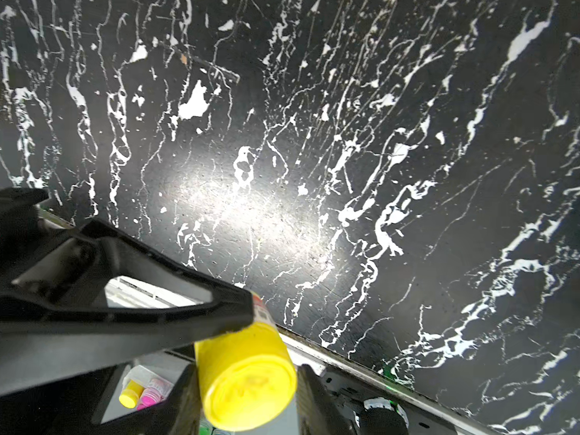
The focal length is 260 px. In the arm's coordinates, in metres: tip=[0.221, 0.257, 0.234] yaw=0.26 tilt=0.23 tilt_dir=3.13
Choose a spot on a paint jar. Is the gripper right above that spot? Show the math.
Paint jar: at (243, 362)
Spot straight below the gripper: (253, 378)
Offset right in the picture ~ -0.001 m
Offset up in the picture ~ 0.017 m
Picture right, in the arm's axes = (cos(yaw), sin(yaw)) = (cos(0.26), sin(0.26)) = (0.966, 0.257)
Picture up, in the arm's axes = (-sin(yaw), cos(yaw)) = (-0.257, 0.966)
Move = offset right * picture right + offset up * picture up = -0.001 * (0.966, 0.257) + 0.017 * (-0.257, 0.966) = (-0.005, 0.016) m
Goal = tip + move = (0.221, 0.257) + (-0.005, 0.016) = (0.216, 0.273) m
Length of the move = sqrt((-0.005)**2 + 0.016**2) = 0.017 m
Lined up (within 0.02 m)? 0.017 < 0.02, so yes
